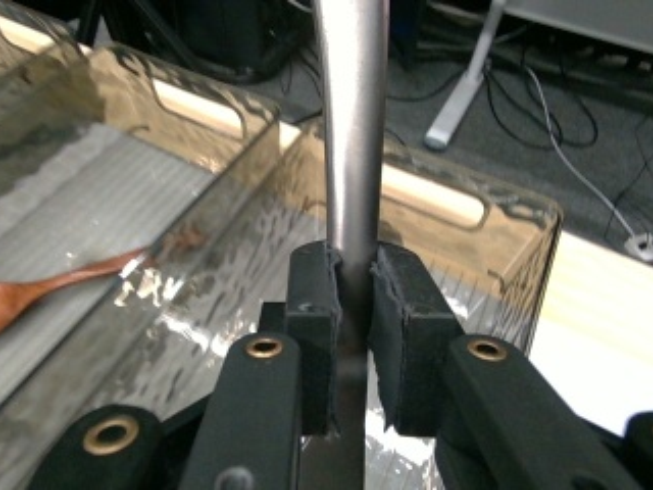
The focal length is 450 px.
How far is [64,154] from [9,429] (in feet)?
0.761

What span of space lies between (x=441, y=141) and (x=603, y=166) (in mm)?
462

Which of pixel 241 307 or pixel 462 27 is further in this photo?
pixel 462 27

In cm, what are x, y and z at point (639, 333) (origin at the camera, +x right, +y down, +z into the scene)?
(19.9, 5.7, 29.0)

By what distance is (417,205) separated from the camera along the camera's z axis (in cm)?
29.0

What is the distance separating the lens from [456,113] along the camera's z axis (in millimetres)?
1374

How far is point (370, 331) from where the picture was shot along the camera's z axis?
0.096 m

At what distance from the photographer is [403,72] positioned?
60.84 inches

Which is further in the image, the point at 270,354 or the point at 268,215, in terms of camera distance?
the point at 268,215

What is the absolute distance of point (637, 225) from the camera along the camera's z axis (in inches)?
46.74

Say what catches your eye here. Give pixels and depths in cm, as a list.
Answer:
- metal utensil (349,123): 8.3 cm

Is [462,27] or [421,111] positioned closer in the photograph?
[421,111]

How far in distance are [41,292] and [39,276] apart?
1.10 inches

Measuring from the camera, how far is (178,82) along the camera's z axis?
304mm

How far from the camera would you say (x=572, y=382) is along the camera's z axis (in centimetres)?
26.2

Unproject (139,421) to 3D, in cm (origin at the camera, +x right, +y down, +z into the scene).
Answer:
(-2.5, 2.3, 5.7)

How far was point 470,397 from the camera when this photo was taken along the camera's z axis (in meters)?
0.063

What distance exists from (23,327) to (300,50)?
4.945 feet
